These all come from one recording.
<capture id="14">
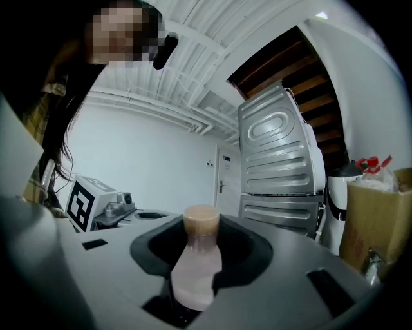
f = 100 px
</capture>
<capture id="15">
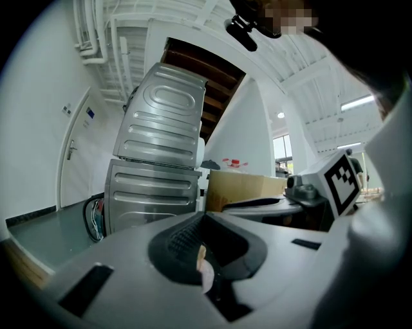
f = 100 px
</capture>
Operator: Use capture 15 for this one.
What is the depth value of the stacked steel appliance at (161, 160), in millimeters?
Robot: It's roughly 497 mm from the lens.
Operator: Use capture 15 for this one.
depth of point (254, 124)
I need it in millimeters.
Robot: It's about 1177 mm away.
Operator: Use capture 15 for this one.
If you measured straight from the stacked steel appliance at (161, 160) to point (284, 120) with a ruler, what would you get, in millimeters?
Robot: Approximately 3074 mm.
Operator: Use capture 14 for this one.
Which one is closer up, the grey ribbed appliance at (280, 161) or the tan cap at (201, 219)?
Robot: The tan cap, by the look of it.
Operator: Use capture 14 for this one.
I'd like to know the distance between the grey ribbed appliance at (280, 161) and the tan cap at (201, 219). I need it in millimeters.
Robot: approx 610 mm
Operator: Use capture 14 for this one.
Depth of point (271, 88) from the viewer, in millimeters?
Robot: I'd estimate 553 mm.
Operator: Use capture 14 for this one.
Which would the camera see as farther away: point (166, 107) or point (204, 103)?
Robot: Point (204, 103).
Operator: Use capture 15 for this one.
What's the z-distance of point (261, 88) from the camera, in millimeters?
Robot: It's roughly 1159 mm from the lens.
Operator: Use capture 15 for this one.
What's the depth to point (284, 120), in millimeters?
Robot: 2087 mm or so.
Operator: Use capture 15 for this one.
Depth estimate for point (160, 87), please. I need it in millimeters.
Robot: About 520 mm.
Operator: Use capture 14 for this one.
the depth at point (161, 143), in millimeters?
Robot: Maybe 1800 mm.
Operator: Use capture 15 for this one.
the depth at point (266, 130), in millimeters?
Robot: Around 1007 mm.
